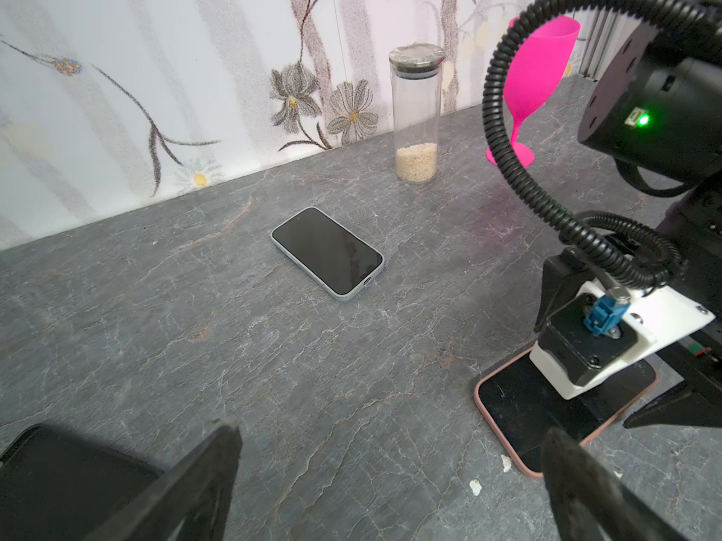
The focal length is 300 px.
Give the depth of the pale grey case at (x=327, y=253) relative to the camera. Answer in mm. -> 371
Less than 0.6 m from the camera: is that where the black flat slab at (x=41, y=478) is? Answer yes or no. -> Yes.
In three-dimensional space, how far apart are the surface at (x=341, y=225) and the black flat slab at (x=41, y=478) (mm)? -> 336
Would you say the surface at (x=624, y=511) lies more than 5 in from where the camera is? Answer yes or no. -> No.
